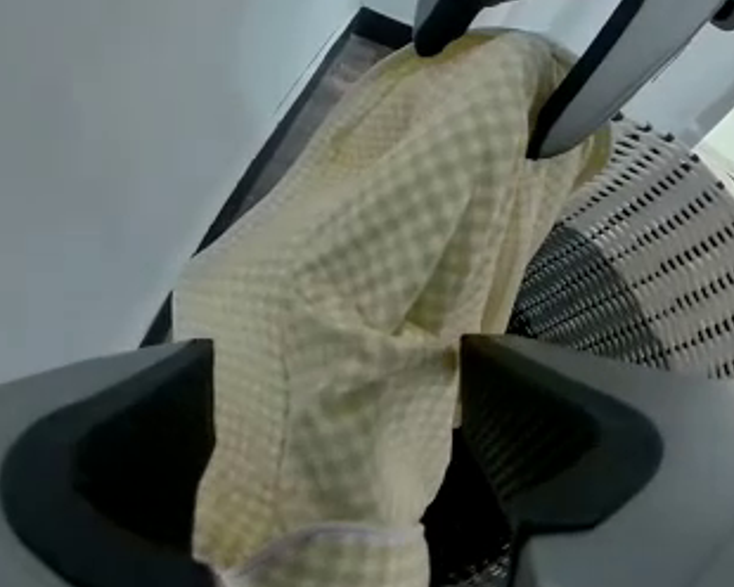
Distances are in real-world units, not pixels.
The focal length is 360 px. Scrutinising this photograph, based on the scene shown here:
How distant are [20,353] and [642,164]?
483mm

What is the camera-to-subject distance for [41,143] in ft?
0.389

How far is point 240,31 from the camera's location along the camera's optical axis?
0.244 metres

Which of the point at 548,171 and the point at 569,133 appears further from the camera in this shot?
the point at 548,171

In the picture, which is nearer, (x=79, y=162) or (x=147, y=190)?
(x=79, y=162)

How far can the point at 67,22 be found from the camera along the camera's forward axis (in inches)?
3.61

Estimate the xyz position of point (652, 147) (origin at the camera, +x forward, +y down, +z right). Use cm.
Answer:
(24.2, -10.1, 24.2)

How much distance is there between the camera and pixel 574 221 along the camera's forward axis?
35.9cm

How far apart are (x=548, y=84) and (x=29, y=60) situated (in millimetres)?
215

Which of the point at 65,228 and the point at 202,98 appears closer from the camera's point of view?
the point at 65,228

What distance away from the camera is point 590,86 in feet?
0.340

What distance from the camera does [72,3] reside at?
0.286 ft

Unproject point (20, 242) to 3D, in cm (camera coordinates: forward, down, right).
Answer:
(13.8, -1.2, -17.6)

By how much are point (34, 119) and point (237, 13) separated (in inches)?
8.03

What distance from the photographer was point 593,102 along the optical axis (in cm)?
10.7

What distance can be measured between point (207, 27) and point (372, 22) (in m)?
0.745

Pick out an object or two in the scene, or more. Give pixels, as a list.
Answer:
- garment (365, 261)

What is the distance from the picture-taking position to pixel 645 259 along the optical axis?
1.061 ft
